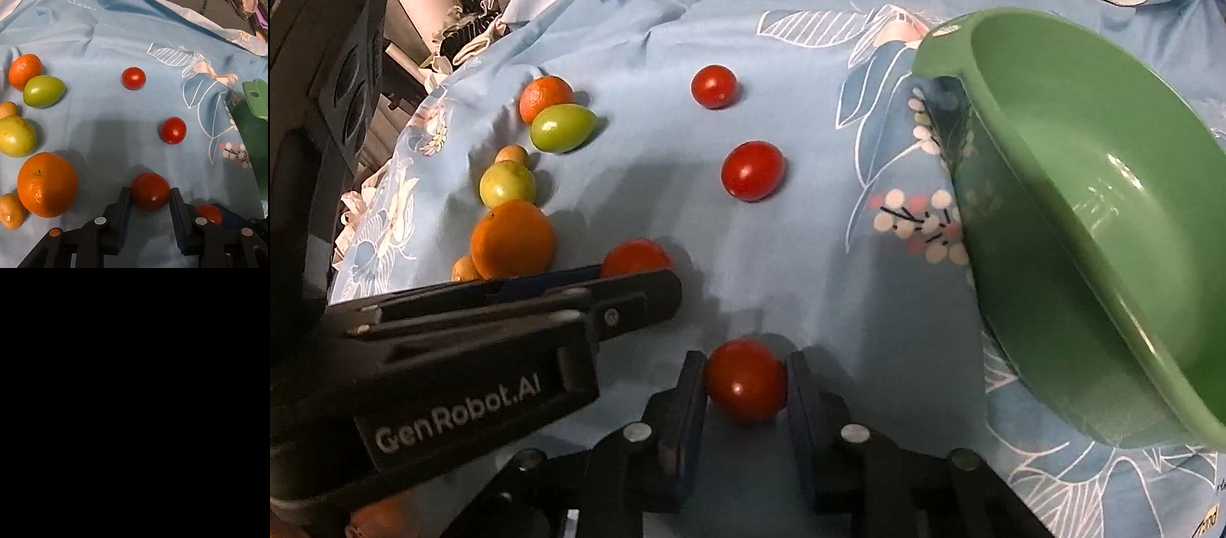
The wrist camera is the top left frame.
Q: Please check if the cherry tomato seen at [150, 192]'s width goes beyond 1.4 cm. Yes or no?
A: yes
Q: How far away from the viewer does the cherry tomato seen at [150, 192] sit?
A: 107 mm
